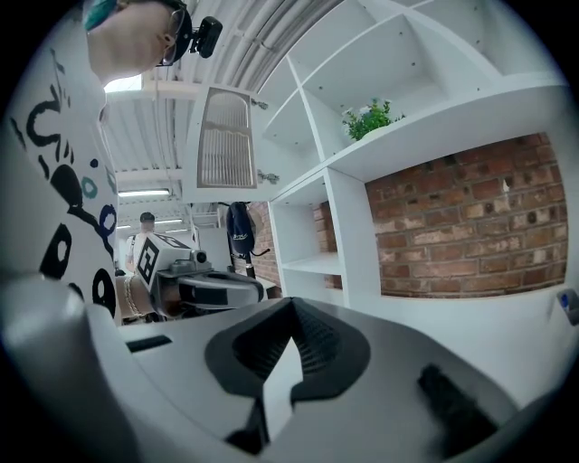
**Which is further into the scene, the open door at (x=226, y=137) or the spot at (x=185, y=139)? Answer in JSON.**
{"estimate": "spot at (x=185, y=139)"}

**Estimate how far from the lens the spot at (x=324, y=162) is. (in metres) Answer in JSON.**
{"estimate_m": 0.305}

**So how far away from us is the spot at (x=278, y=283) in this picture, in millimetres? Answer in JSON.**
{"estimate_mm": 1166}

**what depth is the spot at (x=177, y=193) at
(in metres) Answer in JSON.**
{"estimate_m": 3.164}

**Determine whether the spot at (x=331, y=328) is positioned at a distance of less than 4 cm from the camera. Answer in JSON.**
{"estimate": false}

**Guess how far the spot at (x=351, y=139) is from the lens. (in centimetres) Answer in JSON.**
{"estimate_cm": 37.1}

